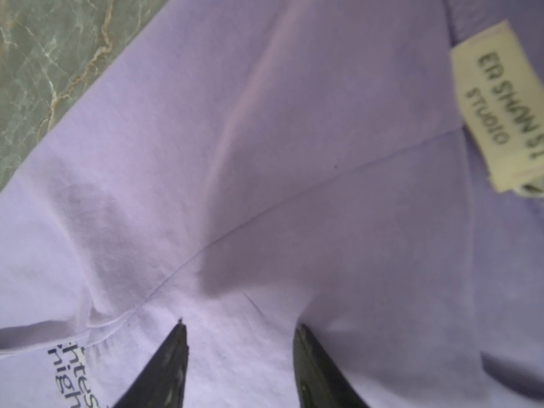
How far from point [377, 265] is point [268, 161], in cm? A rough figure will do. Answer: 5 cm.
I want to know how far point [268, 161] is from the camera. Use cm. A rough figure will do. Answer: 9 cm.
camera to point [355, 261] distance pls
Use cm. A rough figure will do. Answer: 9 cm.
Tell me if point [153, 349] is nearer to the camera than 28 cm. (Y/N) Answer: Y.
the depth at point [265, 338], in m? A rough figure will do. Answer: 0.11 m.
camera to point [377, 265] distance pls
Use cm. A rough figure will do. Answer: 9 cm.
